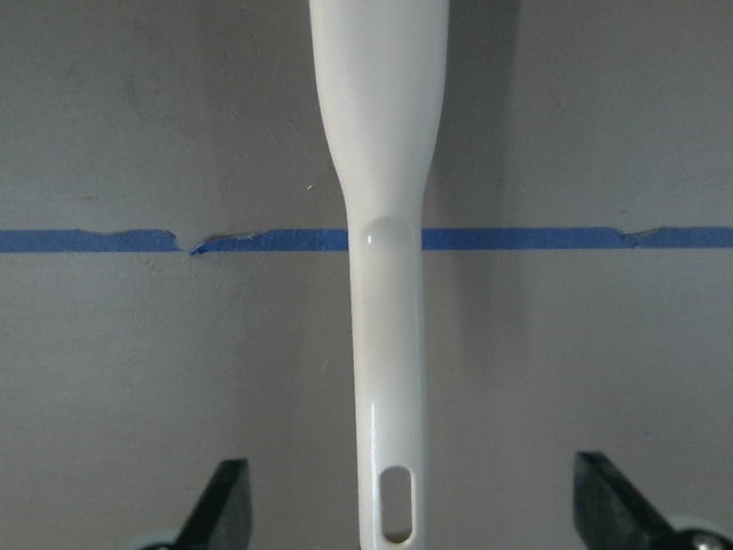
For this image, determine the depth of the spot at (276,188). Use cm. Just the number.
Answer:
21.6
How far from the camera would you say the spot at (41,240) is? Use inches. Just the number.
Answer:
8.7
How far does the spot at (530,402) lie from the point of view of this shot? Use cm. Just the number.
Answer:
26.5
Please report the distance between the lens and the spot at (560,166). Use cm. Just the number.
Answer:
21.8
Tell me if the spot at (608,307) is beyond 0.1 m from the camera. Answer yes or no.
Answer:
Yes
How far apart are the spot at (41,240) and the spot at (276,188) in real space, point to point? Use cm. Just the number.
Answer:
10.1
